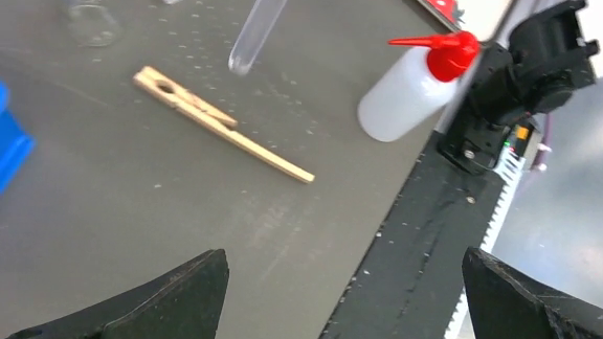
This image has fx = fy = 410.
Q1. camera fixed. does the white squeeze bottle move left or right to get centred horizontally?
(1) left
(2) right
A1. 1

Q2. Would the gripper's fingertips need to travel 40 cm or less in a straight line to reach the blue divided bin at (x=17, y=143)?
(1) Yes
(2) No
A2. 1

Q3. The white squeeze bottle won't move. To reach it, does the blue divided bin at (x=17, y=143) go up or down in the image?
(1) down
(2) up
A3. 2

